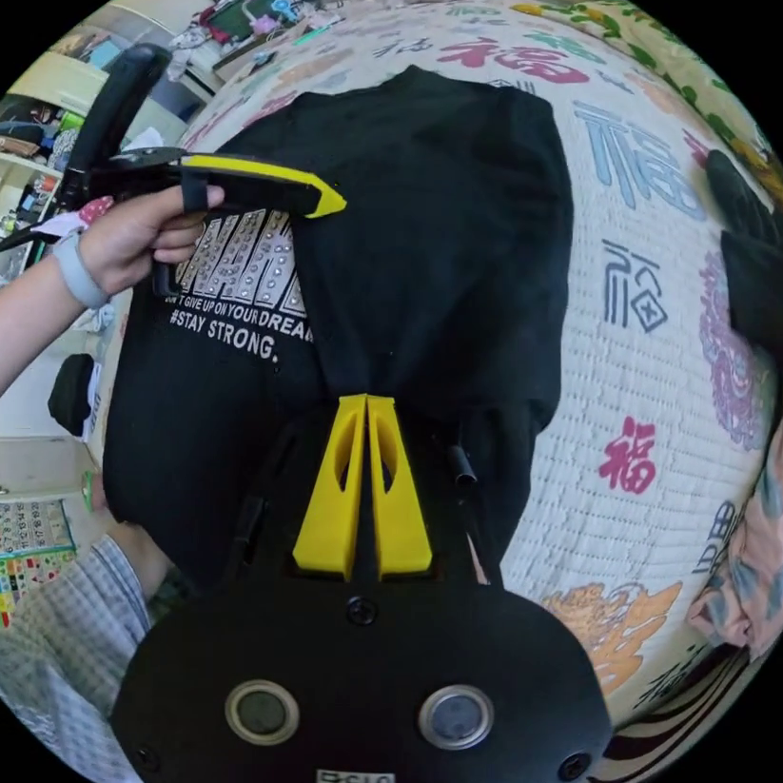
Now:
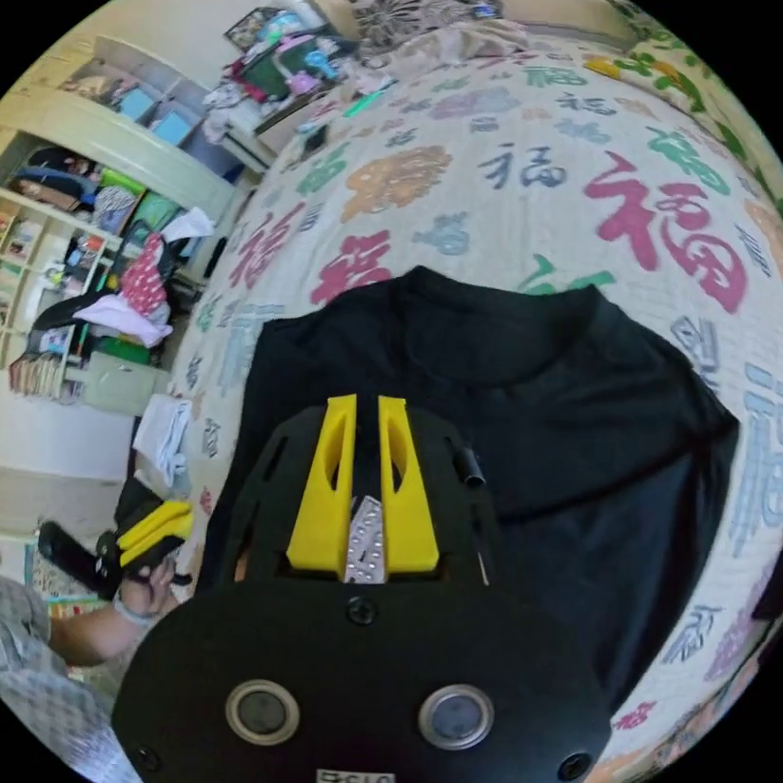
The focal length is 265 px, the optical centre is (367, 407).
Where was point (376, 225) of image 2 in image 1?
[292, 88]
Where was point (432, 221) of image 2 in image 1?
[329, 76]
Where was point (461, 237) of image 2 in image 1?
[345, 77]
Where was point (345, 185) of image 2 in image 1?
[278, 78]
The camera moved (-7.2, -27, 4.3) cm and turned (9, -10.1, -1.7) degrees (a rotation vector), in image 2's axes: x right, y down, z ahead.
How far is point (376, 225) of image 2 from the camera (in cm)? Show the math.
Same point in image 1: (292, 88)
Lens distortion: too large to triangulate
Estimated depth: about 29.3 cm
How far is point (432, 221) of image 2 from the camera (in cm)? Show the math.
Same point in image 1: (329, 76)
Lens distortion: too large to triangulate
Estimated depth: about 24.9 cm
